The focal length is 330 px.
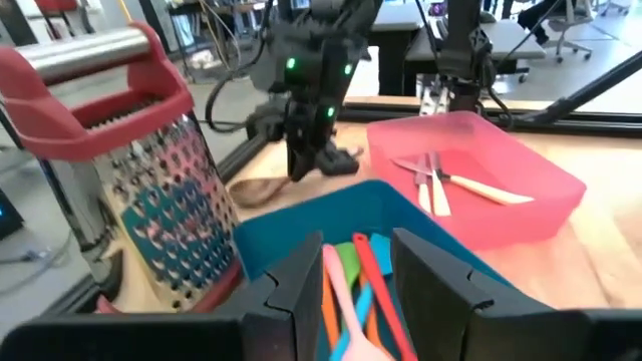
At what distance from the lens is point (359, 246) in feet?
1.145

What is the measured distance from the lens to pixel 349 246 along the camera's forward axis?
0.373 meters

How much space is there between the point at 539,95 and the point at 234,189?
3148 millimetres

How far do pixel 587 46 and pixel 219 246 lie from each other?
5.146 metres

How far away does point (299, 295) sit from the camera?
2.56 inches

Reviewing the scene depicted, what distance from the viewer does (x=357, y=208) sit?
14.96 inches

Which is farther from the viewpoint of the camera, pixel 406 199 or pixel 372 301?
pixel 406 199

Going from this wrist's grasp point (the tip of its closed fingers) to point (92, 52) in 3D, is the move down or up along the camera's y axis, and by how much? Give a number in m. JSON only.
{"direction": "up", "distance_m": 0.113}

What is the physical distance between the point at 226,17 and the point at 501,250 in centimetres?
535.5

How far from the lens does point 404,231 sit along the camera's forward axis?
0.341ft

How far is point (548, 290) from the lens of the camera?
312mm

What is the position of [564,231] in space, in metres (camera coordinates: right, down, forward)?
(0.283, 0.056, 0.378)

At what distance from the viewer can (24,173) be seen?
2.508 m

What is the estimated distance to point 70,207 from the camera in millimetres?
257

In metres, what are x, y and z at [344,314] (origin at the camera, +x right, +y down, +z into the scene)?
(0.018, 0.114, 0.282)

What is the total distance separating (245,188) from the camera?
20.18 inches

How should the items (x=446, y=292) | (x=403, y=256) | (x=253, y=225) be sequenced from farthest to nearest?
(x=253, y=225) > (x=403, y=256) > (x=446, y=292)

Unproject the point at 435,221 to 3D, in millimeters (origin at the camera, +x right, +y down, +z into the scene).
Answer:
(110, 37, 319)

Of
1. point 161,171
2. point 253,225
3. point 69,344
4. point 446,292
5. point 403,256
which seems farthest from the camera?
point 253,225

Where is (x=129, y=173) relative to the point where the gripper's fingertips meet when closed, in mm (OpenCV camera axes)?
(-155, -26, 132)

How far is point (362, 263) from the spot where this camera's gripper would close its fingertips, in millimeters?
238

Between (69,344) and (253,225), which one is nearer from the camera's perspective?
(69,344)

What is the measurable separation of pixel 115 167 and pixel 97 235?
0.072 meters

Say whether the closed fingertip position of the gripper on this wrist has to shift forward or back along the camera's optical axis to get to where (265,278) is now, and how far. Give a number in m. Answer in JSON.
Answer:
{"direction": "back", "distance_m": 0.038}

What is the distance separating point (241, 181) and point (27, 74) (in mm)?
345

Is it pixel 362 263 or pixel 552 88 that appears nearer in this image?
pixel 362 263

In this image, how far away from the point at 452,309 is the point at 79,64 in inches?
10.69
